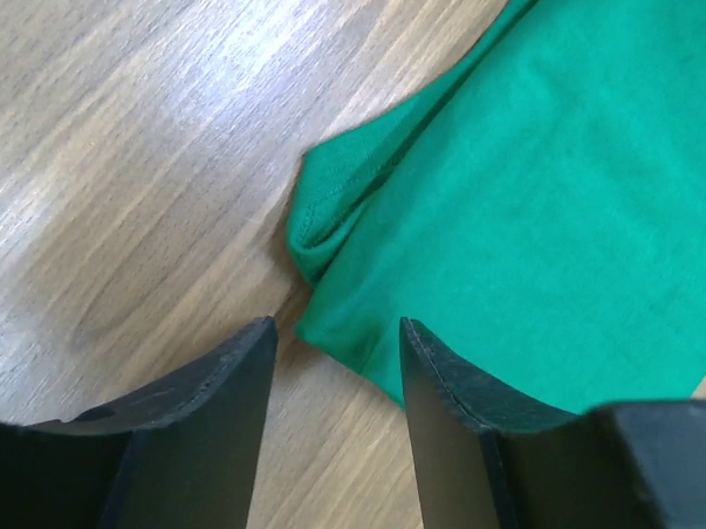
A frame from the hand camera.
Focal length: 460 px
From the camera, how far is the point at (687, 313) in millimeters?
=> 203 mm
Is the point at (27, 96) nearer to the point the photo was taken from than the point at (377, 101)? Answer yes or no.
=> yes
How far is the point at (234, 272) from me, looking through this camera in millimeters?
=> 152 mm
